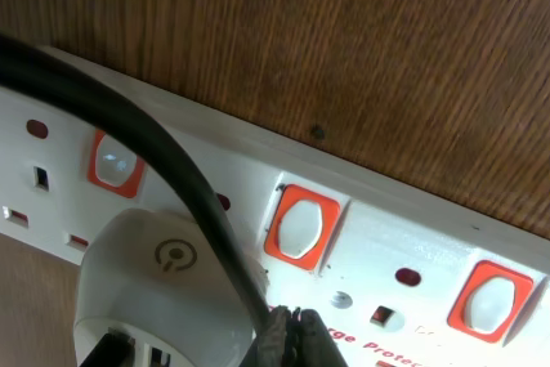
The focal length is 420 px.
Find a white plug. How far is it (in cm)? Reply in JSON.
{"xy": [156, 292], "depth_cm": 9.0}
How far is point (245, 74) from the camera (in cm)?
12.0
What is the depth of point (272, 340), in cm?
7.5
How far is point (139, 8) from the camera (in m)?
0.117
